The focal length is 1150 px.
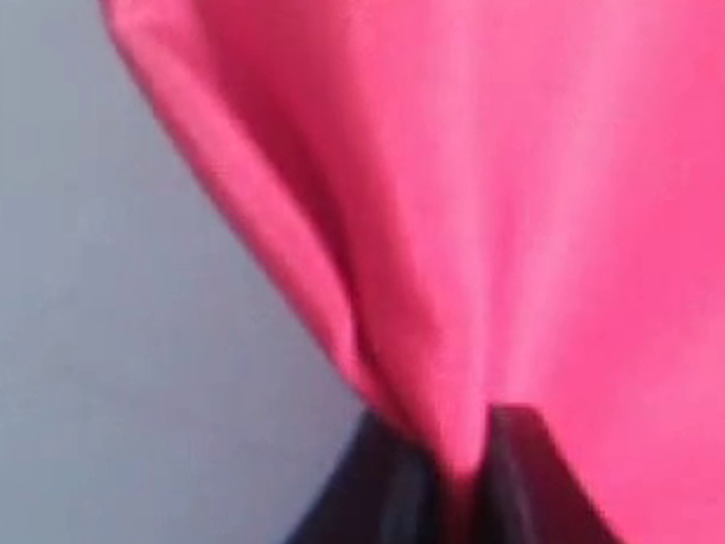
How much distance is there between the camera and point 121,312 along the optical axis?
0.264 m

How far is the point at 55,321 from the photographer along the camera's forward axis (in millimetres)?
267

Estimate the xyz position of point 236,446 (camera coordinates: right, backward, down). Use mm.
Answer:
(-28, -266, 39)

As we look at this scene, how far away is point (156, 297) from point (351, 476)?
0.168m

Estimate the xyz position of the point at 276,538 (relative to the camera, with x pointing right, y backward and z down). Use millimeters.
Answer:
(-19, -268, 59)

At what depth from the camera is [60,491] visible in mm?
273

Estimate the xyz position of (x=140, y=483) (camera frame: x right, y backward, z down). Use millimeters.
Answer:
(-49, -270, 47)

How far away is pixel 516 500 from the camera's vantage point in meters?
0.096

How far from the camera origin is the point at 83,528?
273 millimetres

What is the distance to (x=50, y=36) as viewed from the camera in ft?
0.840

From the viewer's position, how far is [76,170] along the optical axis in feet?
0.855

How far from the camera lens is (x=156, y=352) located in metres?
0.265

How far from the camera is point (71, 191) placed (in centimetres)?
26.1
